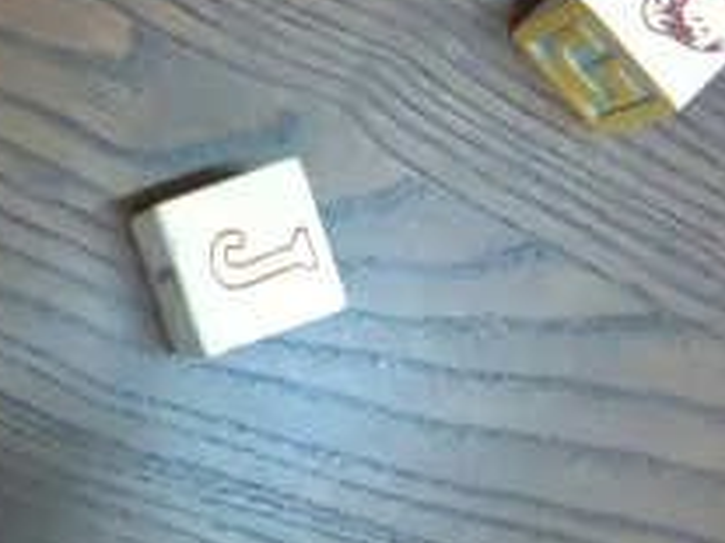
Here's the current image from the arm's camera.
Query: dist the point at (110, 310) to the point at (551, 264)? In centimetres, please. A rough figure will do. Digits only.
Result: 10
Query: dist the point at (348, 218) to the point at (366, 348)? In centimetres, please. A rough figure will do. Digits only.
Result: 3
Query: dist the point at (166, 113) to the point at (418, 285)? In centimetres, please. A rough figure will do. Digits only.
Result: 7
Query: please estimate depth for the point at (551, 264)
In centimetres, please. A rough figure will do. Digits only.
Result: 27
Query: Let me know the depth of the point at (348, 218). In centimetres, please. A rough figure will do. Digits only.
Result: 26
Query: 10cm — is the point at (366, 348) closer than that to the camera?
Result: nope
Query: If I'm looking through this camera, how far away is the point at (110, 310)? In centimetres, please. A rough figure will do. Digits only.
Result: 24
